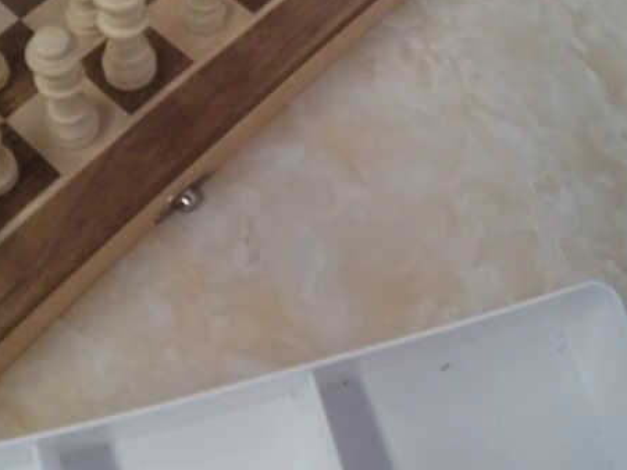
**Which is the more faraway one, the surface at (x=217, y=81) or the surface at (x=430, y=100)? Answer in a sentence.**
The more distant is the surface at (x=430, y=100).

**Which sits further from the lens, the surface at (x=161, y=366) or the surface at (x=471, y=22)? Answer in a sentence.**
My answer is the surface at (x=471, y=22).

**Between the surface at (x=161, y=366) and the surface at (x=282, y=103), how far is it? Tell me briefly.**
Roughly 106 millimeters.

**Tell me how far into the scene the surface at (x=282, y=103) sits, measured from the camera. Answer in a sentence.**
I'd say 263 millimeters.

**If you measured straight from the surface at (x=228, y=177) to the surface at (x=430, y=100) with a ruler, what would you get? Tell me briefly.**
~88 millimeters

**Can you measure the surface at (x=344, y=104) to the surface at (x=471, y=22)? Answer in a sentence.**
I get 75 millimeters.

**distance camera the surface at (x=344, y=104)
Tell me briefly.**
Roughly 273 millimeters.

